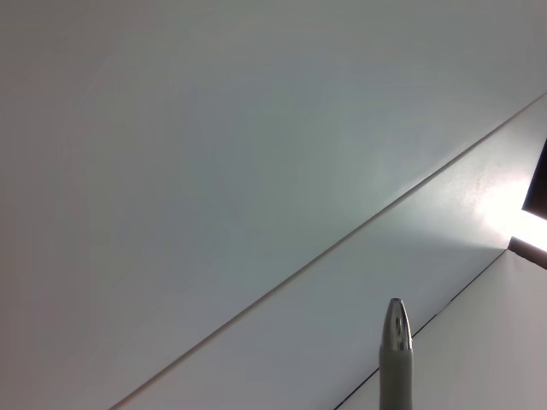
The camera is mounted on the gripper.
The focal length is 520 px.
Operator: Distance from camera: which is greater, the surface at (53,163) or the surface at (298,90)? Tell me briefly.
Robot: Probably the surface at (298,90).
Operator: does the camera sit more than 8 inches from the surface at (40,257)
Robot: Yep.
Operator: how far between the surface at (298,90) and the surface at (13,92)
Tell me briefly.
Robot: Roughly 8.6 inches in a straight line.
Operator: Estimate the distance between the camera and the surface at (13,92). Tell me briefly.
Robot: Somewhere near 11.8 inches.
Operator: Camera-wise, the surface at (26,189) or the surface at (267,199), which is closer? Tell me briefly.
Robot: The nearer one is the surface at (26,189).
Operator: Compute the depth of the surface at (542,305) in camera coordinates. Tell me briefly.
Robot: Around 38.2 inches.
